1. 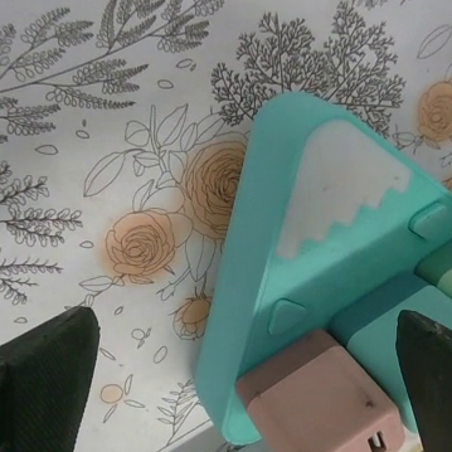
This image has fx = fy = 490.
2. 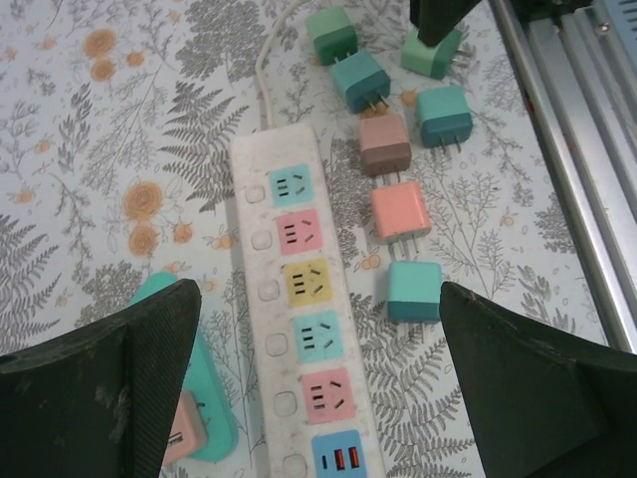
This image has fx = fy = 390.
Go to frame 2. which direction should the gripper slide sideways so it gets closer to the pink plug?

left

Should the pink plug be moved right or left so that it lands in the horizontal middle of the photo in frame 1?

left

